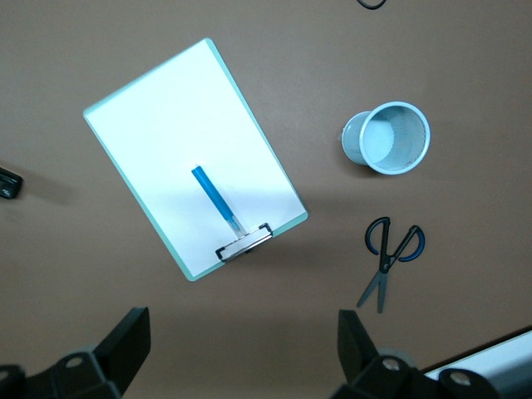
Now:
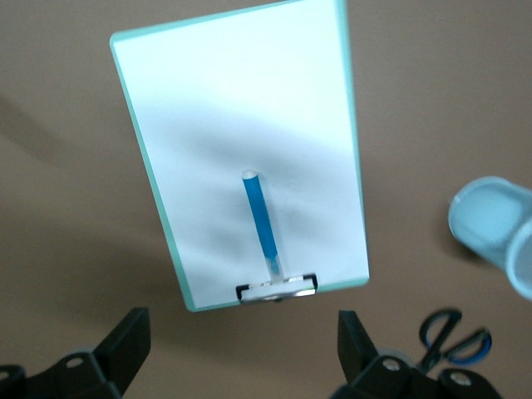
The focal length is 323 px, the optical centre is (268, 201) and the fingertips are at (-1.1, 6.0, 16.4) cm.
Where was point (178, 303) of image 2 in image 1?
[181, 277]
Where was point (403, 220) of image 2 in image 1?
[313, 164]
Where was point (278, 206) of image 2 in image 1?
[222, 183]
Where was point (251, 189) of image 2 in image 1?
[199, 176]
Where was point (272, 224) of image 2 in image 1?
[222, 196]
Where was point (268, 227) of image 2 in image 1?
[220, 198]
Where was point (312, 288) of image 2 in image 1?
[268, 234]
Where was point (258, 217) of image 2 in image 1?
[210, 194]
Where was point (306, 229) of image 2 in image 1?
[247, 193]
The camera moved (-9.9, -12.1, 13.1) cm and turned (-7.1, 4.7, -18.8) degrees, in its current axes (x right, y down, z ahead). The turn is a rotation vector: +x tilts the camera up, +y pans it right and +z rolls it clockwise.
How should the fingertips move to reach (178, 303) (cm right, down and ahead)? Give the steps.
In image 1: (181, 277)
Lens distortion: small
With the camera's turn undone = (181, 277) rotated by (7.1, -4.7, 18.8) degrees = (140, 201)
Shift in y = 201 - 303 = -102 px
Pixels from centre = 201 - 201 = 0 px
Depth = (focal length * move down - pixels from centre * move ahead) / shift = (323 * (-12.1) - 0 * 13.1) / (-102) = (-3908.3 - 0) / (-102) = -3908.3 / (-102) = 38.3 cm
Right of the camera: about -10.7 cm
Down from the camera: about 12.3 cm
From the fingertips = (right, down, depth) - fingertips = (-10.7, 12.3, 38.3) - (-1.1, 6.0, 16.4) = (-9.6, 6.3, 21.9) cm
Between the fingers? no
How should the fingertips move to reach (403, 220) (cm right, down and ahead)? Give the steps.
In image 1: (313, 164)
Lens distortion: small
With the camera's turn undone = (313, 164) rotated by (7.1, -4.7, 18.8) degrees = (303, 136)
Shift in x = 303 - 403 = -100 px
Pixels from centre = 303 - 268 = 35 px
Depth = (focal length * move right - pixels from centre * move ahead) / shift = (323 * (-9.9) - 35 * 13.1) / (-100) = (-3197.7 - 458.5) / (-100) = -3656.2 / (-100) = 36.6 cm
Right of the camera: about 15.5 cm
Down from the camera: about 2.2 cm
From the fingertips = (right, down, depth) - fingertips = (15.5, 2.2, 36.6) - (-1.1, 6.0, 16.4) = (16.6, -3.8, 20.2) cm
Between the fingers? no
